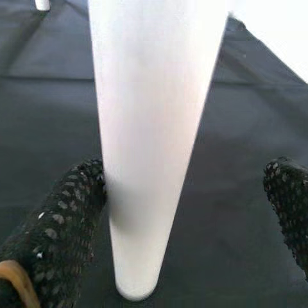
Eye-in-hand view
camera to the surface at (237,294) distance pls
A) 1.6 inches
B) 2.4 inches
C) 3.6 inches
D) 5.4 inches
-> D
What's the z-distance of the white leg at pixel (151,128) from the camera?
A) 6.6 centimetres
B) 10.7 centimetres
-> A
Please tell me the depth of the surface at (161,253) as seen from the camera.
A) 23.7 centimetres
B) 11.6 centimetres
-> B
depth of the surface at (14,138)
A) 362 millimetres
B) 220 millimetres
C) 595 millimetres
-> B
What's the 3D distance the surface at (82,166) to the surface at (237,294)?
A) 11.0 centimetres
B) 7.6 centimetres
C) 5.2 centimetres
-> A
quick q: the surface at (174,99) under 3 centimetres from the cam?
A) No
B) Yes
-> A
